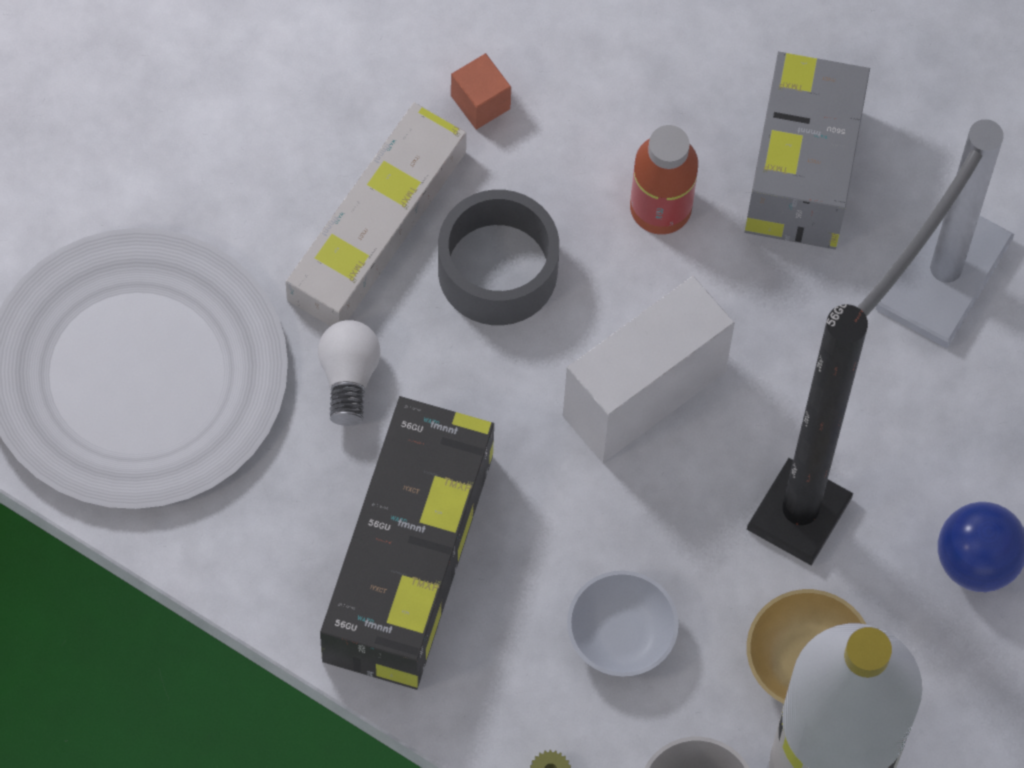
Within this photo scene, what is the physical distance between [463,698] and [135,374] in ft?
1.16

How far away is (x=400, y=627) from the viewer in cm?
286.6

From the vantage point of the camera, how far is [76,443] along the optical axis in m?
2.98

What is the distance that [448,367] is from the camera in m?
3.02

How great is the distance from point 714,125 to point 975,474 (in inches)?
13.62

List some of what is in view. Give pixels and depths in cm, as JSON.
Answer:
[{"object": "box", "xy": [407, 543], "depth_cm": 289.0}, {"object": "block", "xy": [480, 91], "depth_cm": 306.2}]

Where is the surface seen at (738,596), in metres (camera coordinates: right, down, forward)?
(0.168, 0.157, 2.954)

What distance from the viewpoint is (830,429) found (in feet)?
9.13

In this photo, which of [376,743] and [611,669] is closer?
[611,669]

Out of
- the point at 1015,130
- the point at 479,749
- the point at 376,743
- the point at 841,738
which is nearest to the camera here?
the point at 841,738

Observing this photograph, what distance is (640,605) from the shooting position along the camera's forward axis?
2.94 meters

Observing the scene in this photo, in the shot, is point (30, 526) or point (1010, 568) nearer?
point (1010, 568)

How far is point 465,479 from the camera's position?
2910mm

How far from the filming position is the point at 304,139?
308.8 centimetres

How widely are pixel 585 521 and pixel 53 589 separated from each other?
998mm

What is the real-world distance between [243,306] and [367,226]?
0.11 m

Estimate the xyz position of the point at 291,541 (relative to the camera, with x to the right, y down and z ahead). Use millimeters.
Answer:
(-164, 117, 2963)

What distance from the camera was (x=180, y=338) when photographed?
3019 mm
